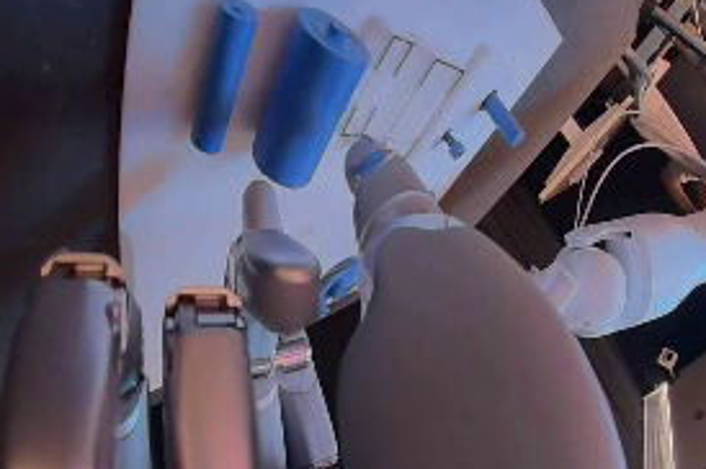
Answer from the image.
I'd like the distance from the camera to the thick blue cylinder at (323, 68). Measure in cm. It's roughly 11.6 cm from the lens.
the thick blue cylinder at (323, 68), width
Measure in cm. Somewhere near 2.9 cm.
